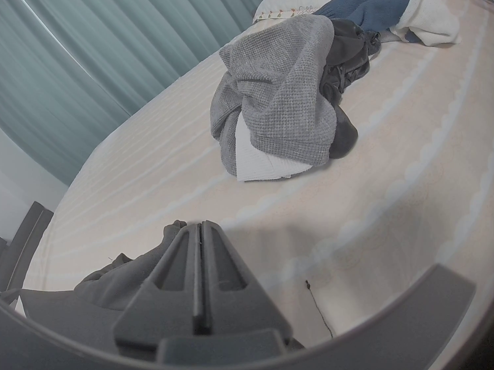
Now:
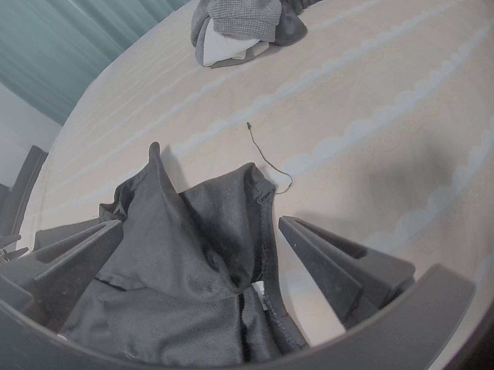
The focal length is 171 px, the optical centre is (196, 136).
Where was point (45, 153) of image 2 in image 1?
[49, 212]
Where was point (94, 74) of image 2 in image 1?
[100, 136]
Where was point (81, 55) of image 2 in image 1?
[87, 117]
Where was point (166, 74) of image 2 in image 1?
[185, 172]
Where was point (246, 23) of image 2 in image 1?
[301, 148]
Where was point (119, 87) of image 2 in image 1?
[128, 168]
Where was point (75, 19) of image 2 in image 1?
[83, 81]
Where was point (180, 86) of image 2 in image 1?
[207, 199]
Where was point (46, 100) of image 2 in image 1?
[51, 157]
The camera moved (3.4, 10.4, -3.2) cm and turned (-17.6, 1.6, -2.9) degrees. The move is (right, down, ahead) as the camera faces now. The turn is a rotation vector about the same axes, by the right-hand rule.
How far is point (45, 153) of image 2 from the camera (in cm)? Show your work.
Same point in image 1: (49, 212)
Lens distortion: too large to triangulate
Depth ≈ 180.0 cm
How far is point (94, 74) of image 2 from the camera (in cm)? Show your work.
Same point in image 1: (100, 136)
Lens distortion: too large to triangulate
Depth ≈ 153.4 cm
